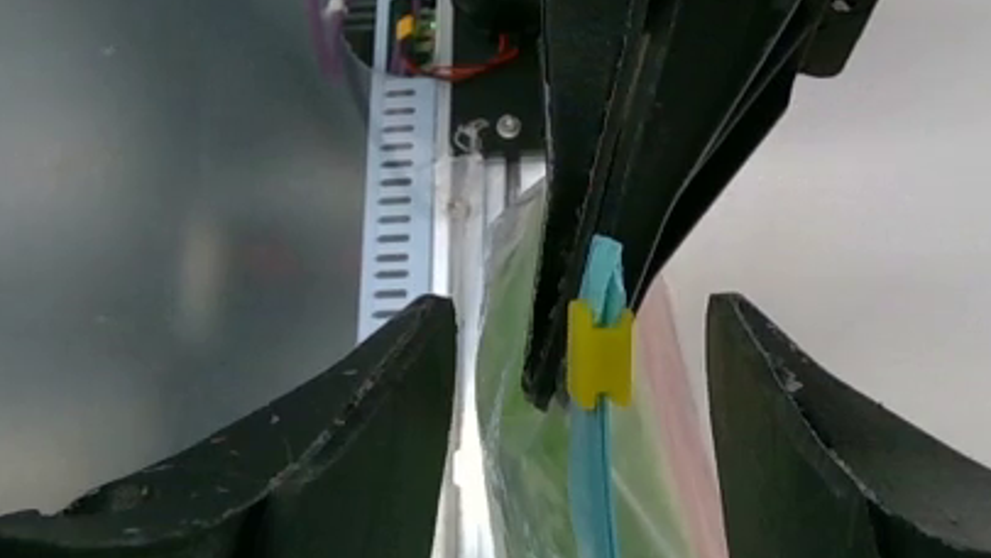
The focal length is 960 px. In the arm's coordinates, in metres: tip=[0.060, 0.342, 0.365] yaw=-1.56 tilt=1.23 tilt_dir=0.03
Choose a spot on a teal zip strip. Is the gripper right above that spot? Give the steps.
Teal zip strip: at (605, 250)
Going straight down, the gripper lands at: (579, 319)
Error right in the image: about 0.005 m
Error up in the image: about 0.009 m
Image right, in the arm's axes = (cos(yaw), sin(yaw)) = (cos(-1.56), sin(-1.56)) = (0.011, -1.000)
Image up, in the arm's axes = (-sin(yaw), cos(yaw)) = (1.000, 0.011)
Move = error right * image right + error up * image up = 0.005 * (0.011, -1.000) + 0.009 * (1.000, 0.011) = (0.009, -0.005) m
Target = tip + move = (0.060, 0.342) + (0.009, -0.005) = (0.069, 0.337) m
Distance to move = sqrt(0.009^2 + (-0.005)^2) = 0.010 m
Lined up (within 0.02 m)? 0.010 < 0.02, so yes
